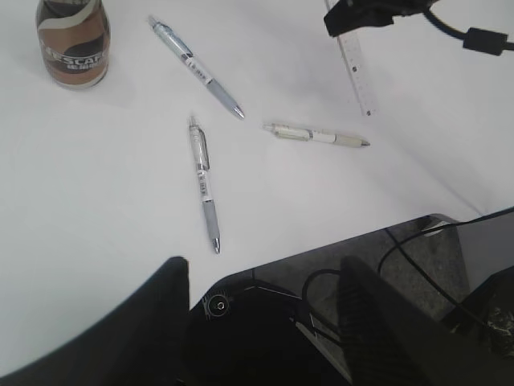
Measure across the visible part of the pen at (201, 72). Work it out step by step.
True size ~ 15.0 cm
Edge pixels: (149, 16), (243, 117)
Size in the image = sqrt((243 - 149)**2 + (117 - 16)**2) = 138 px
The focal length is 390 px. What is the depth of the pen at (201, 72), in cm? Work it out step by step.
Depth = focal length * true size / size in the image = 390 * 15.0 / 138 = 42.4 cm
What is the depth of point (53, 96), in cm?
38.2
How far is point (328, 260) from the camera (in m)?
1.43
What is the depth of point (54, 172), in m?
0.37
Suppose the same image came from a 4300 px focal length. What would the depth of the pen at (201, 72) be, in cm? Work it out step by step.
Depth = focal length * true size / size in the image = 4300 * 15.0 / 138 = 467.4 cm
